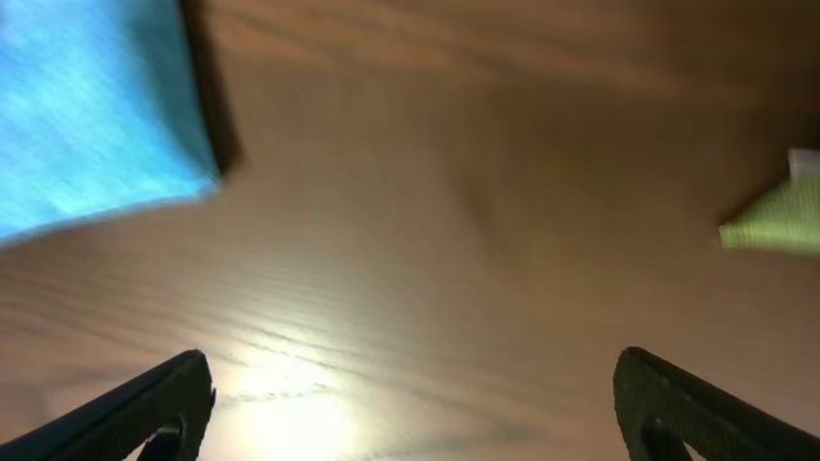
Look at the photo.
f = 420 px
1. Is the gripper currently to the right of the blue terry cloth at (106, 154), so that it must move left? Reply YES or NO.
YES
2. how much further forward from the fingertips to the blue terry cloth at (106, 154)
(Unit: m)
0.132 m
